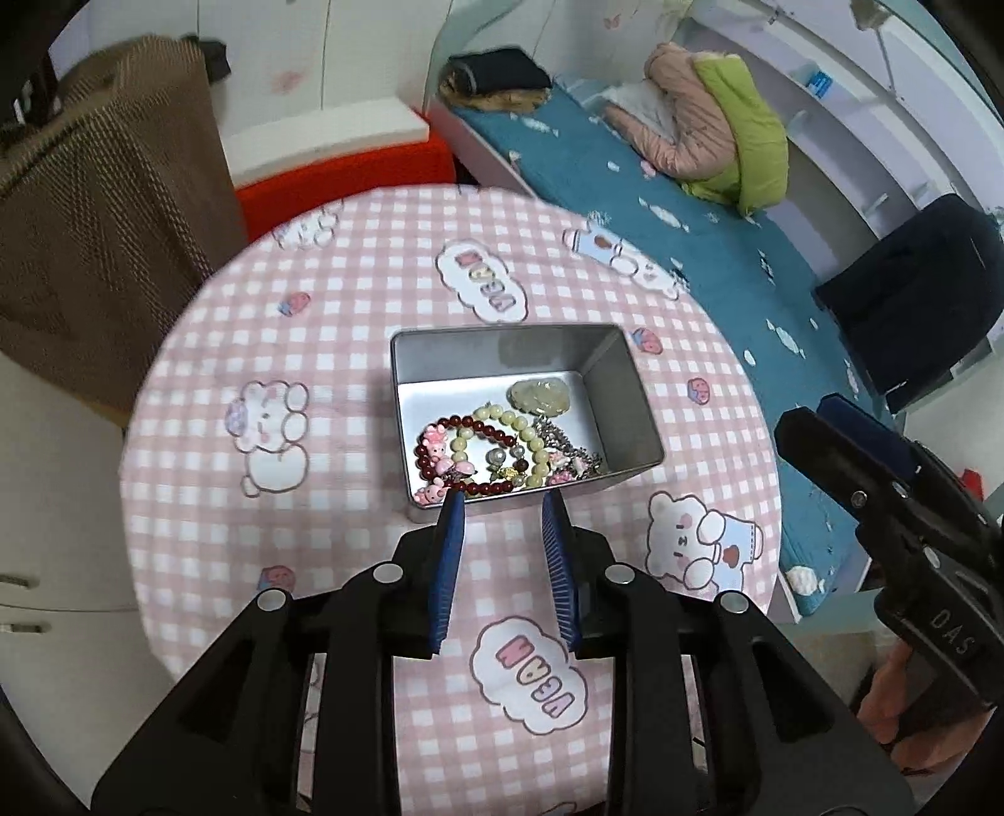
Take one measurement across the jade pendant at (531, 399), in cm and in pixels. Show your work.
True span ≈ 4.5 cm
Opposite edges: (509, 401), (570, 396)
Span in the image = √((570 - 509)² + (401 - 396)²) = 61 px
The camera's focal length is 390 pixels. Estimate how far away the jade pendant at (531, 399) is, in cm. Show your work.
Depth = focal length · true span / span in the image = 390 · 4.5 / 61 = 28.8 cm
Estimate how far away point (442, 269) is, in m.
0.30
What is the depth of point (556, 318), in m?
0.31
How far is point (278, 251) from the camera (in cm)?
27.4
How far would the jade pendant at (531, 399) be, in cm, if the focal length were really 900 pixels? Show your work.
Depth = focal length · true span / span in the image = 900 · 4.5 / 61 = 66.4 cm
